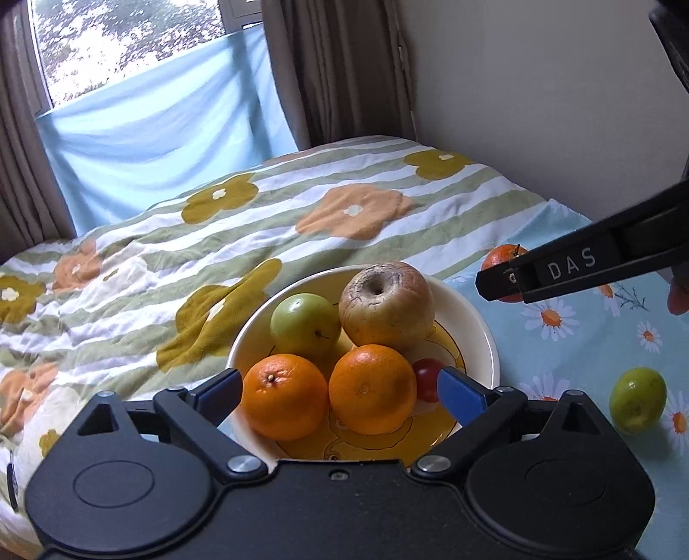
With the spot at pixel (401, 207) as zero, what's the depth of the spot at pixel (336, 131)?
(A) 13.6 inches (B) 21.6 inches (C) 8.6 inches (D) 5.4 inches
B
I want to know how far the spot at pixel (424, 169) is from the camera.
(A) 36.0 inches (B) 63.9 inches
A
How far from the camera would you say the spot at pixel (145, 534) is?
(A) 0.9 inches (B) 2.1 inches (C) 1.4 inches (D) 0.6 inches
C
Estimate the camera's range to the spot at pixel (336, 432).
(A) 11.9 inches (B) 8.5 inches
B
Estimate the distance from the camera to the spot at pixel (389, 170).
(A) 70.2 inches (B) 37.4 inches (C) 10.6 inches (D) 20.0 inches
B
Tell me how far into the scene the spot at pixel (374, 101) sits, measured from the camera.
(A) 49.5 inches (B) 106.5 inches (C) 72.6 inches
A
Could you work out the distance between the spot at pixel (336, 432) and the spot at pixel (401, 207)?
(A) 41.1 inches (B) 16.0 inches (C) 25.7 inches
C
Please determine how far apart the spot at pixel (374, 101) and the spot at pixel (424, 169) are.
(A) 24.2 inches (B) 15.4 inches
A
